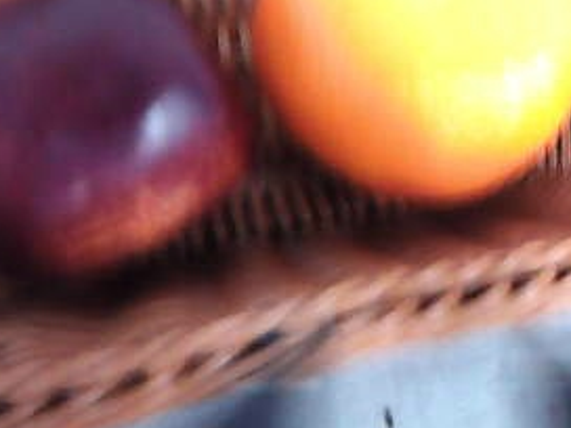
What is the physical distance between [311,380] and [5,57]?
10.0cm

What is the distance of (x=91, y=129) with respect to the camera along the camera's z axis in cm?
18.0

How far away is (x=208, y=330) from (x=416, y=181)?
5.4 cm

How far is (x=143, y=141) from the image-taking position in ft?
0.598

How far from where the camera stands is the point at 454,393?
0.241 m

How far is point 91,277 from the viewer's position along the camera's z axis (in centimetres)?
19.7

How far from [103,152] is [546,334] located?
0.128m

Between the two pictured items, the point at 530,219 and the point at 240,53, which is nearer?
the point at 530,219

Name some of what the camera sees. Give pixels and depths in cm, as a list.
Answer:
- dark red fruit (78, 120): 18.0 cm

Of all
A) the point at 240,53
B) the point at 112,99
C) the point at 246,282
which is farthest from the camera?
the point at 240,53

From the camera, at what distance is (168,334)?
17.9cm

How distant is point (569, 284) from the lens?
0.602 ft

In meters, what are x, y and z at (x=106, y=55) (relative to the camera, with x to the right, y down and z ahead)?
(-0.033, -0.030, 0.182)

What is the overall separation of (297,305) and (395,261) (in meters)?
0.026

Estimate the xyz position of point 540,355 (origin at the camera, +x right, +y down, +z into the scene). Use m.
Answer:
(0.066, 0.037, 0.245)

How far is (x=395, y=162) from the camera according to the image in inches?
7.77

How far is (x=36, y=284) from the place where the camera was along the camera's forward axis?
20.9 centimetres

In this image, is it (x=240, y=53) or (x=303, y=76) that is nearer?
(x=303, y=76)
